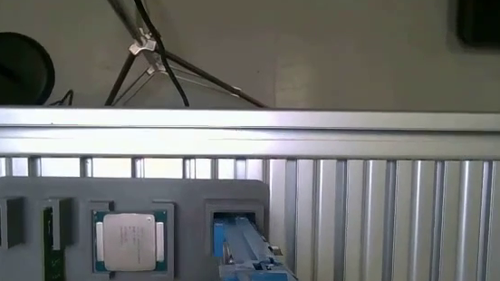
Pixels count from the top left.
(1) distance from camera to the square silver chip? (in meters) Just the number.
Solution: 0.263
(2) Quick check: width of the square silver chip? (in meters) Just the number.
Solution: 0.038
